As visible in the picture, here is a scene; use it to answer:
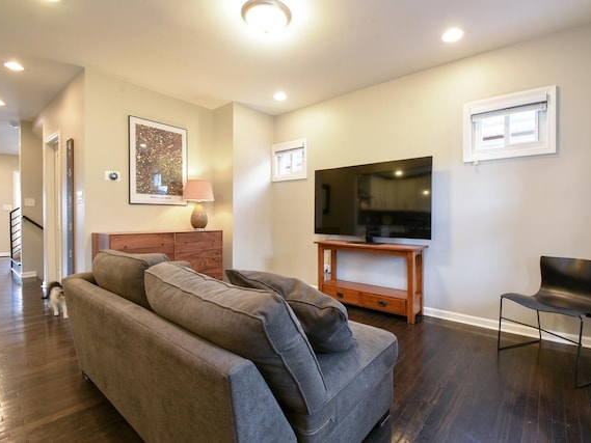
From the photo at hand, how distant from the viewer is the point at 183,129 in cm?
409

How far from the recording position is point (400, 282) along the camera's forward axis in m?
3.33

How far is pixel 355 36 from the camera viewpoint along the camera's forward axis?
258cm

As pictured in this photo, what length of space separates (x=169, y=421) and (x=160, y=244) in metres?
2.47

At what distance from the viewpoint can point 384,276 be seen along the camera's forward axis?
345 cm

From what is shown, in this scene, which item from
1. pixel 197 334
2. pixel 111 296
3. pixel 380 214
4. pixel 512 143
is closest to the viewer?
pixel 197 334

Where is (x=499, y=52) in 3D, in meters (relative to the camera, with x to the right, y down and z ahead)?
(1.92, -1.59, 2.71)

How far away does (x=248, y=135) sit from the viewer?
432 cm

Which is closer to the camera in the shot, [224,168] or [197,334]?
[197,334]

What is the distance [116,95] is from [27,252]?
3517mm

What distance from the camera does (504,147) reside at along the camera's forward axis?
267cm

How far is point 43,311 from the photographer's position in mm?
3363

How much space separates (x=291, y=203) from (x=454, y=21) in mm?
2815

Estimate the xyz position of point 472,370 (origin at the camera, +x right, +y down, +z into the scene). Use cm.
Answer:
(125, 106, 205)

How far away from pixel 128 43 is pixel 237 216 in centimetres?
222

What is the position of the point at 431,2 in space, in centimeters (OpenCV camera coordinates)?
(100, -161, 214)

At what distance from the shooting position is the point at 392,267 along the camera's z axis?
339cm

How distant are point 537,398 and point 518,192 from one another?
1.69m

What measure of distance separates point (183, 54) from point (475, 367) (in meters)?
3.69

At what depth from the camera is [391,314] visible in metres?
3.20

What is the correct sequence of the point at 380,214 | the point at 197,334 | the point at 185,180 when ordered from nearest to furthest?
the point at 197,334, the point at 380,214, the point at 185,180

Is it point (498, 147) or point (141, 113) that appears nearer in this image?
point (498, 147)
